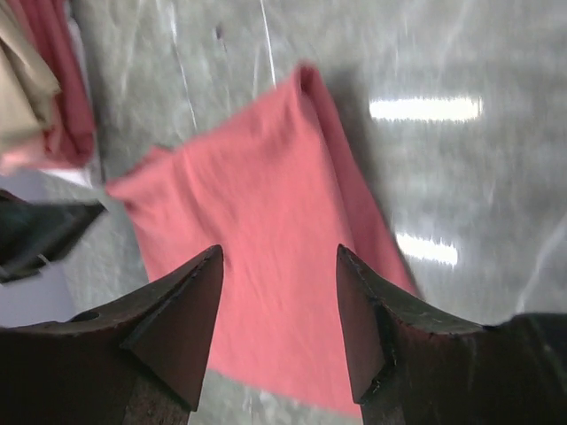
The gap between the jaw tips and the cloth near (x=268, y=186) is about 3.4in.
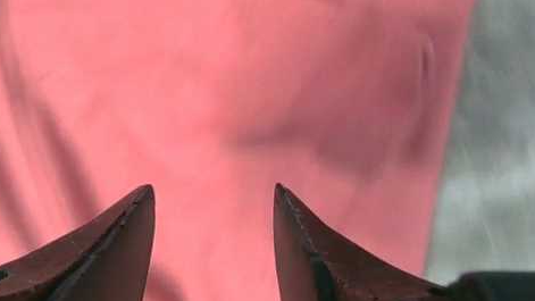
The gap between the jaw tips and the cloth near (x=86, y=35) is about 3.7in.
